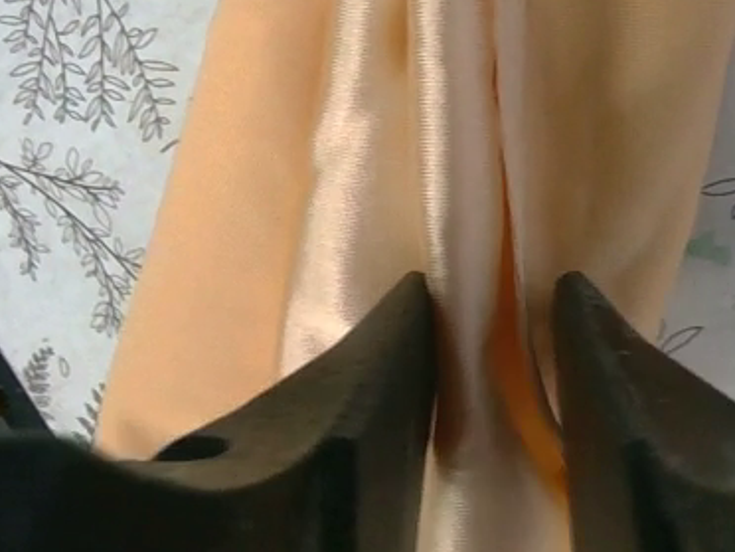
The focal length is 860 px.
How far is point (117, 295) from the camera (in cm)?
20.2
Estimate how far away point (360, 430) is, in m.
0.079
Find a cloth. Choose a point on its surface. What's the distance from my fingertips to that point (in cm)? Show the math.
Where the fingertips would meet: pixel (493, 291), depth ≈ 14.9 cm
Cloth: pixel (451, 115), depth ≈ 13.5 cm
Forward = object depth - fingertip depth = 13.5 - 14.9 = -1.4 cm
Right of the fingertips ≈ -0.7 cm
Down from the fingertips ≈ -2.9 cm
Distance = √(forward² + right² + down²) = √((-1.4)² + (-0.7)² + (-2.9)²) = 3.3 cm
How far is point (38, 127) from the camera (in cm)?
19.4
